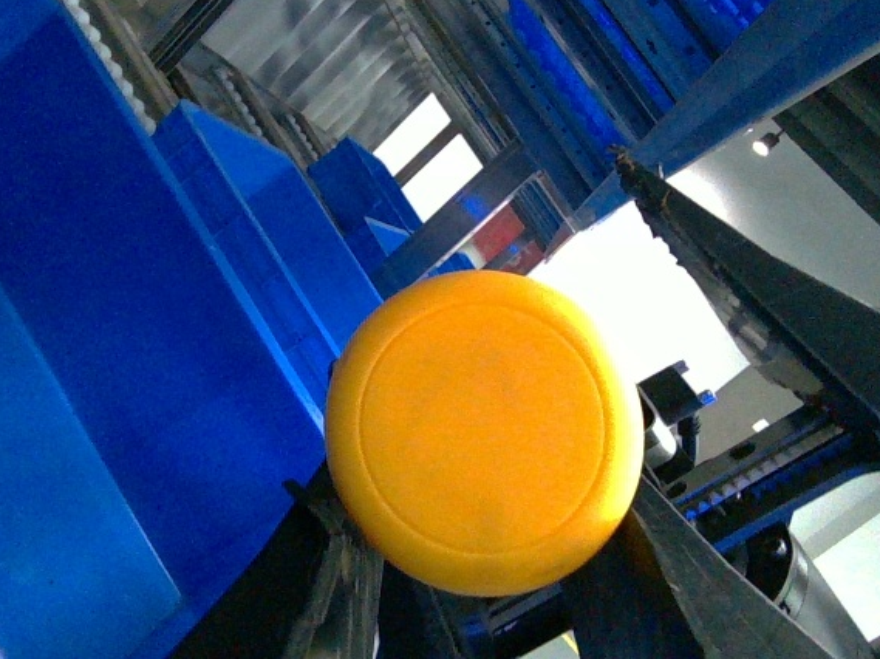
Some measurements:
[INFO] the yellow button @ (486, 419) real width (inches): 1.4
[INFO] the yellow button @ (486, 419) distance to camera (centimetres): 7.1
